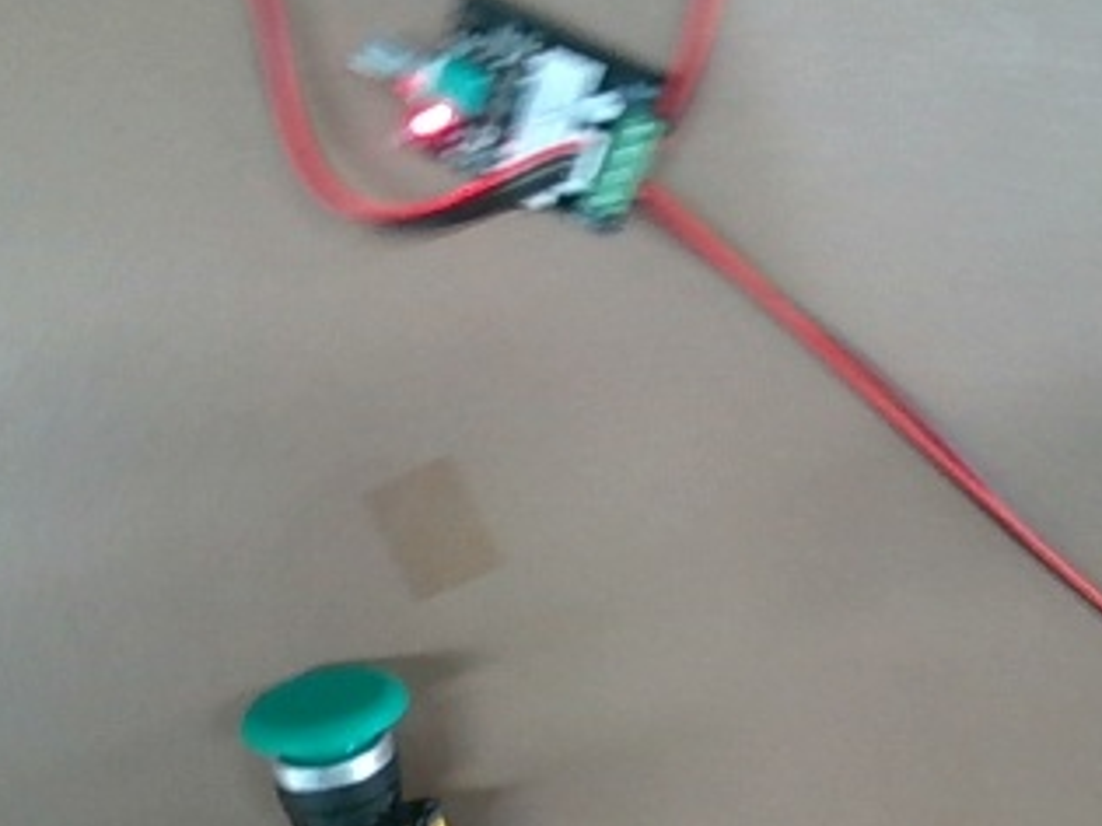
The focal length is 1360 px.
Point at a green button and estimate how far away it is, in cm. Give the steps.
Pixel: (316, 715)
Opposite edges: (246, 715), (404, 715)
Size in pixels = 404 - 246 = 158 px
Actual size ≈ 3.7 cm
Depth = focal length × actual size / size in pixels = 1360 × 3.7 / 158 = 31.8 cm
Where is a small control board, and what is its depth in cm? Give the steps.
Pixel: (512, 92)
Opposite edges: (399, 43), (649, 168)
Size in pixels = √((649 - 399)² + (168 - 43)²) = 280 px
Actual size ≈ 6.0 cm
Depth = focal length × actual size / size in pixels = 1360 × 6.0 / 280 = 29.1 cm
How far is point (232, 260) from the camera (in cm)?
30.6
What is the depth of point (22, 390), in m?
0.314
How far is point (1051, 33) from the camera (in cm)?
29.1
